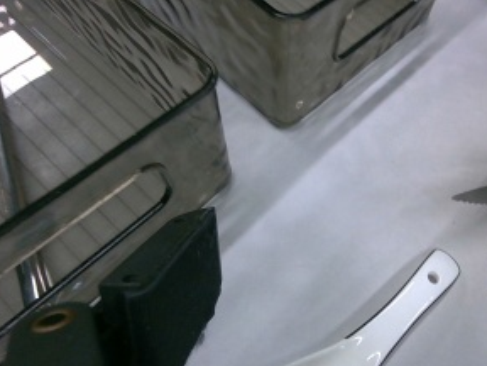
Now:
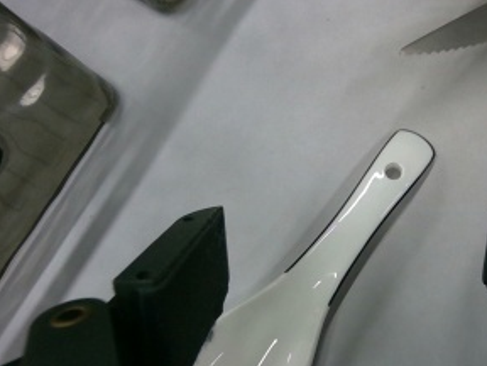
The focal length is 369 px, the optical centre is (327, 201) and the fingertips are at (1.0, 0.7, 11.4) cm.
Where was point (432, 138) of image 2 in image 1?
[458, 259]
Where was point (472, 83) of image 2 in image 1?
out of view
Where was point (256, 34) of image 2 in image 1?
[341, 159]
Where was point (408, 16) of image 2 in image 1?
[448, 172]
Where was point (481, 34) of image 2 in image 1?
out of view
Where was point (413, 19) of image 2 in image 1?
[451, 176]
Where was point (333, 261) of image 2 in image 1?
[383, 339]
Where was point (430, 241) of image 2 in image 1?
[452, 337]
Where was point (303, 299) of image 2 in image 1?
[357, 365]
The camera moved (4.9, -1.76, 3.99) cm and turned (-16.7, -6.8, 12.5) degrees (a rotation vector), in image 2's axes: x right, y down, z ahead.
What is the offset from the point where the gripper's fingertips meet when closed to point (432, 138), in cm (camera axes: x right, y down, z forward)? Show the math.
Same point in image 1: (458, 259)
Lens distortion: small
Without the rotation = (458, 259) rotated by (16.7, 6.8, -12.5) degrees = (509, 115)
Parallax in x = 509 − 432 = 77 px
Pixels from centre = 509 − 327 = 182 px
Depth = (focal length × move right − pixels from centre × move ahead) ÷ parallax = (369 × 4.9 − 182 × 3.99) ÷ 77 = (1808.1 − 726.18) ÷ 77 = 1081.92 ÷ 77 = 14.1 cm
Right of the camera = (x − centre x) × depth ÷ focal length = (432 − 327) × 14.1 ÷ 369 = 4.0 cm
Down from the camera = (y − centre y) × depth ÷ focal length = (138 − 201) × 14.1 ÷ 369 = -2.4 cm
Offset = (right, down, depth) − fingertips = (4.0, -2.4, 14.1) − (1.0, 0.7, 11.4) = (3.0, -3.1, 2.7) cm
Between the fingers? no
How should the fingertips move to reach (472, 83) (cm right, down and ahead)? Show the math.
Same point in image 1: out of view, so can't triangulate
Depth by eye ≈ 14.2 cm
Right of the camera = (x − centre x) × depth ÷ focal length = (472 − 327) × 14.2 ÷ 369 = 5.6 cm
Down from the camera = (y − centre y) × depth ÷ focal length = (83 − 201) × 14.2 ÷ 369 = -4.5 cm
Offset = (right, down, depth) − fingertips = (5.6, -4.5, 14.2) − (1.0, 0.7, 11.4) = (4.6, -5.2, 2.8) cm
Between the fingers? no
